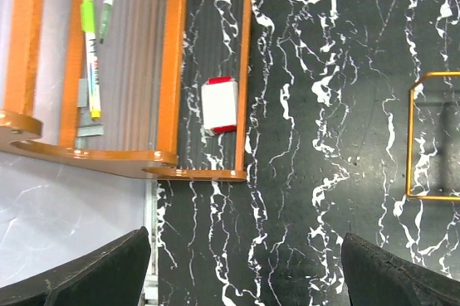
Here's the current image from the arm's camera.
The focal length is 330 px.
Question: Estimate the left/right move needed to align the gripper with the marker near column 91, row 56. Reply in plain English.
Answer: The arm's lateral step to align the jaws with the marker near column 91, row 56 is 6.9 in to the left.

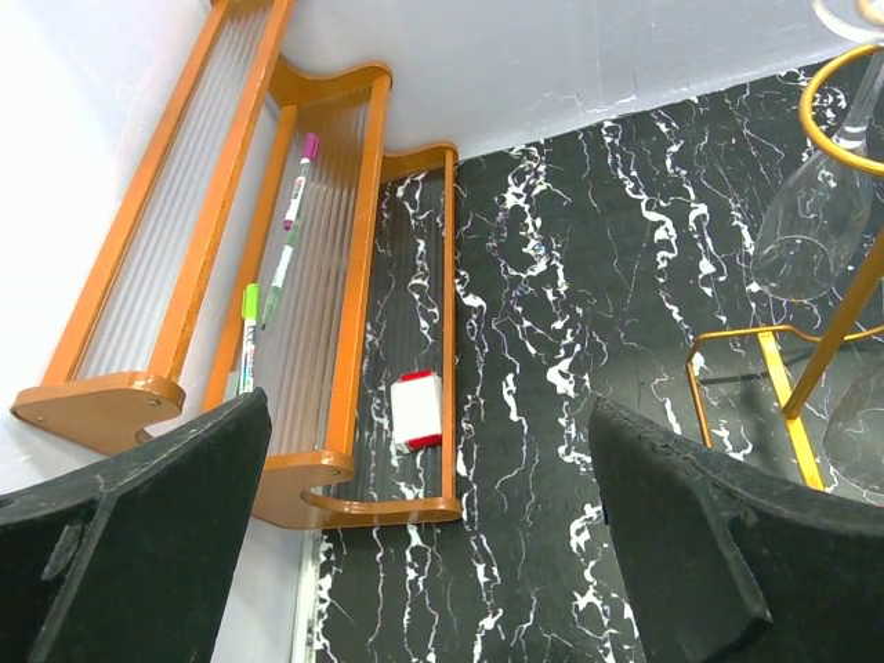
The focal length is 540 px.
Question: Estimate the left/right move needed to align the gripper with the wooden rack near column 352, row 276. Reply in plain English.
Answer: The arm's lateral step to align the jaws with the wooden rack near column 352, row 276 is 2.7 in to the left.

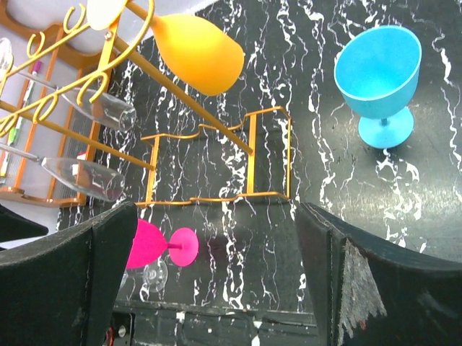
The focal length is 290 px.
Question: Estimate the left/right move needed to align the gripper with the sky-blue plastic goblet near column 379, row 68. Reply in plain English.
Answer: The arm's lateral step to align the jaws with the sky-blue plastic goblet near column 379, row 68 is 7.7 in to the right.

